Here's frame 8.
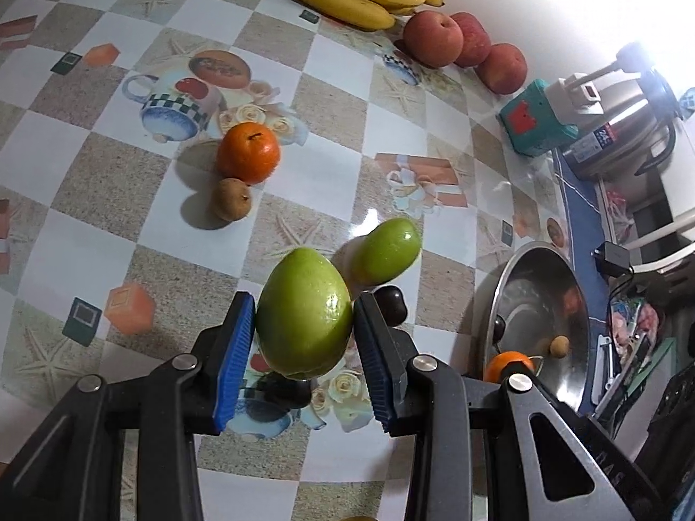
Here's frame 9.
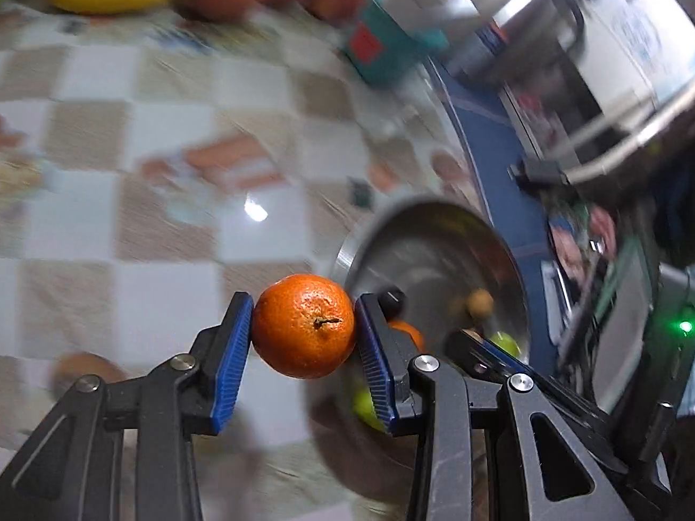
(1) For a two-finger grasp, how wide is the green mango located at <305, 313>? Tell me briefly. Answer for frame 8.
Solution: My estimate is 1.4 in.
